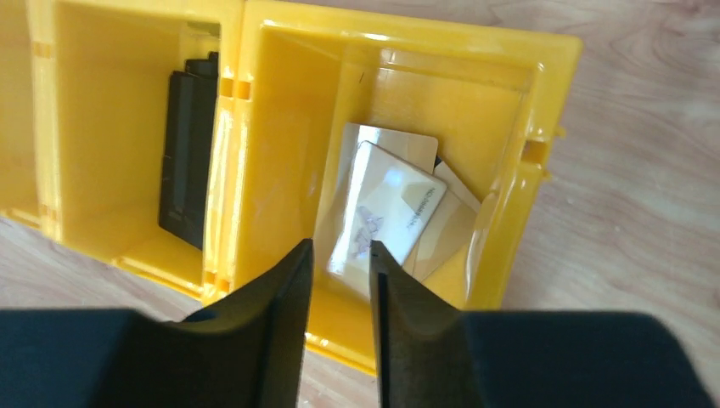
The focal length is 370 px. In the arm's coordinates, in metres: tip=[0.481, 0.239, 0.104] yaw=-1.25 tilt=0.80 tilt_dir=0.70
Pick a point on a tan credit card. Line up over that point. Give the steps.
Tan credit card: at (396, 193)
Going straight down, the gripper lands at: (387, 221)
Offset right in the picture ~ 0.006 m
Offset up in the picture ~ 0.017 m
Picture right, in the arm's axes = (cos(yaw), sin(yaw)) = (cos(-1.25), sin(-1.25)) = (0.315, -0.949)
Picture up, in the arm's axes = (-sin(yaw), cos(yaw)) = (0.949, 0.315)
Move = offset right * picture right + offset up * picture up = 0.006 * (0.315, -0.949) + 0.017 * (0.949, 0.315) = (0.018, 0.000) m
Goal = tip + move = (0.481, 0.239) + (0.018, 0.000) = (0.499, 0.239) m
Distance to move = sqrt(0.018**2 + 0.000**2) = 0.018 m
Lined up before the move (within 0.02 m)? 0.018 < 0.02, so yes
